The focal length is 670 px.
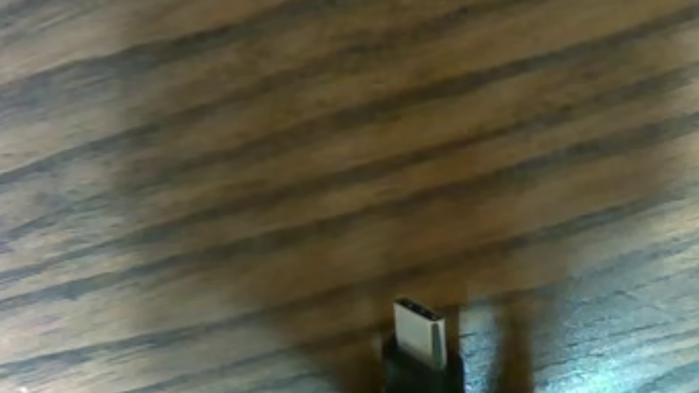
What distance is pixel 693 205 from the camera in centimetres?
7.9

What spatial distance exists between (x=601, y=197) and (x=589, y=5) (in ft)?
0.079

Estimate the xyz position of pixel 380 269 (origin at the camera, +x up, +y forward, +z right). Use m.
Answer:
(-0.010, 0.088, 0.004)

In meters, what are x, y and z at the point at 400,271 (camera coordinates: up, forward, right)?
(-0.010, 0.088, 0.007)

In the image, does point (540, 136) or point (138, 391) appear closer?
point (540, 136)

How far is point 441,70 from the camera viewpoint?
0.251 feet

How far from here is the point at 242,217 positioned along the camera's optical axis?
8.7cm

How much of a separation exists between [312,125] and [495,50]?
0.023 meters

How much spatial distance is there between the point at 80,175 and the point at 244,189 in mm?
20

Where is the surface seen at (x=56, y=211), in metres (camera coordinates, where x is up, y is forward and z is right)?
(-0.002, 0.090, -0.036)

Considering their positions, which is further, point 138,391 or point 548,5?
point 138,391

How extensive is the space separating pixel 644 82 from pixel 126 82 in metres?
0.060

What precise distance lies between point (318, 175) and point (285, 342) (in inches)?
1.01

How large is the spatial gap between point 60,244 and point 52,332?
0.014 meters

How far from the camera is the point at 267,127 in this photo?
0.082 meters

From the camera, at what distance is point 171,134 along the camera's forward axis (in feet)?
0.275

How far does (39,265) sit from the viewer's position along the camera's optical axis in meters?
0.093

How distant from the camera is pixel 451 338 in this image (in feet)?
0.290

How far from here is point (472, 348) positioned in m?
0.091

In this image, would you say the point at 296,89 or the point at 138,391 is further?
the point at 138,391

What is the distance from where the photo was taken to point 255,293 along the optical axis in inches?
3.60
